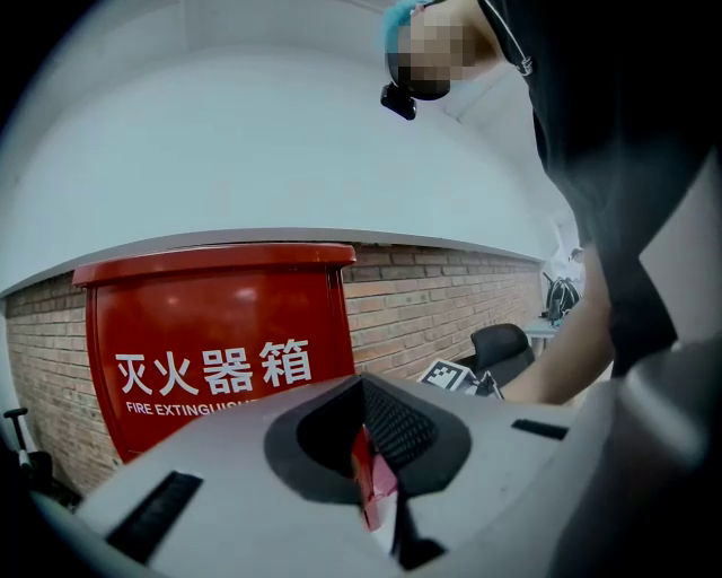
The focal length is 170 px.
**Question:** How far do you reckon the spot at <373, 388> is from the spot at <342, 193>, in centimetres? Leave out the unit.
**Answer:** 53.1

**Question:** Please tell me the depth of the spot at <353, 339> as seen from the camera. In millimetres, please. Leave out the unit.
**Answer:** 589

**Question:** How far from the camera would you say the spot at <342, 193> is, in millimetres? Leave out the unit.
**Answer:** 482

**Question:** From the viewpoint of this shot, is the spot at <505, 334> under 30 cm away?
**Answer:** No

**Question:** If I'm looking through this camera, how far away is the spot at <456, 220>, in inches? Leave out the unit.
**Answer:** 27.8

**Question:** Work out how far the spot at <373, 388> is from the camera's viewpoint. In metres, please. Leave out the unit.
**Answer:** 0.093

